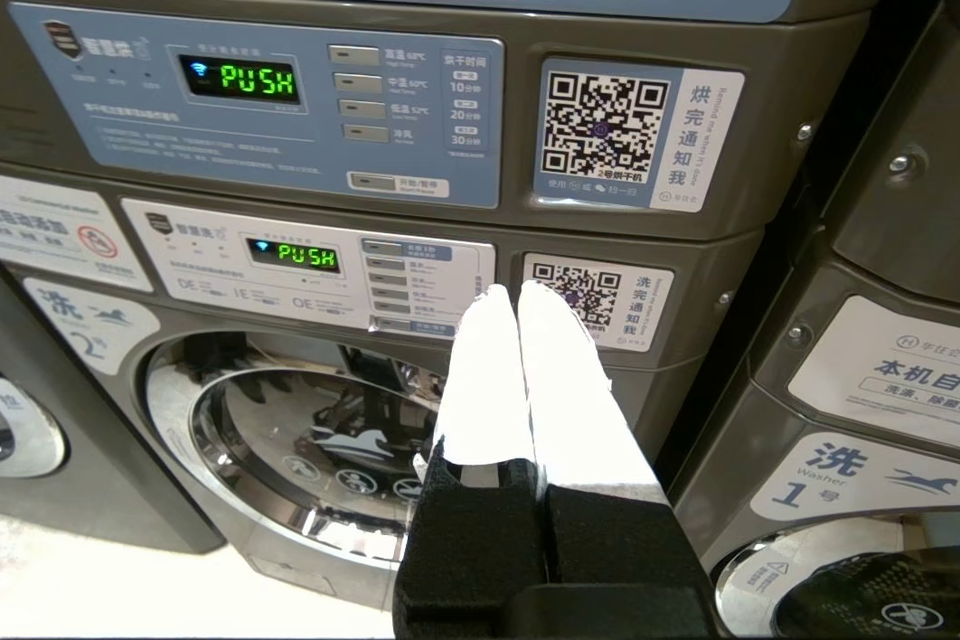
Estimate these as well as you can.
Which way across the photo must the QR sticker be dragged so that it reaches the display reading PUSH? Answer right or left.
left
Is the QR sticker less than 0.041 metres wide? (yes/no)
no
